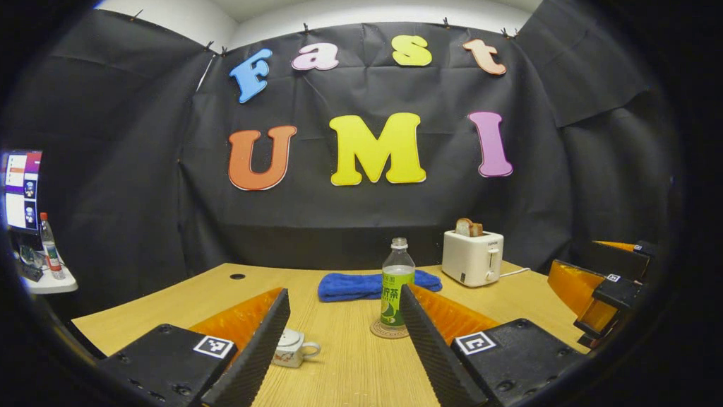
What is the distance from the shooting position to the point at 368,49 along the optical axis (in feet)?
2.69

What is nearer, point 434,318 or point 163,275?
point 434,318

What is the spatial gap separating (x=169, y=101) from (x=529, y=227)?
1670mm

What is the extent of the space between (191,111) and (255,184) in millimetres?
599

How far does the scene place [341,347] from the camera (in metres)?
0.31

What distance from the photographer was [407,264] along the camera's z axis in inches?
13.99

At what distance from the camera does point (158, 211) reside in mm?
640

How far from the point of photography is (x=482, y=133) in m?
0.74

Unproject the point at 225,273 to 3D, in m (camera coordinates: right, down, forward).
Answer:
(-0.467, 0.284, 0.649)

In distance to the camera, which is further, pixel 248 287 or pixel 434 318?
pixel 248 287

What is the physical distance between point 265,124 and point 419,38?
2.915 ft

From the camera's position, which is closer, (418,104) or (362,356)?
(362,356)

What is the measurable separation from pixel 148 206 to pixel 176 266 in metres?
0.32

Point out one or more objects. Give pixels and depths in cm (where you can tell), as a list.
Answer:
- round coaster (384,331): 36.2 cm
- blue towel (349,286): 55.1 cm
- water bottle (395,295)
- white toaster (472,258): 52.3 cm
- white teapot (291,348): 23.7 cm
- wooden table (349,383)

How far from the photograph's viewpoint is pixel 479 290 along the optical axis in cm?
49.9

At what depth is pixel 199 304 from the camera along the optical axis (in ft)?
1.26

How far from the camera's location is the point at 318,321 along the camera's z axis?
1.337 feet

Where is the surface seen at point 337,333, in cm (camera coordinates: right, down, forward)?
(-4.0, 28.0, 36.2)
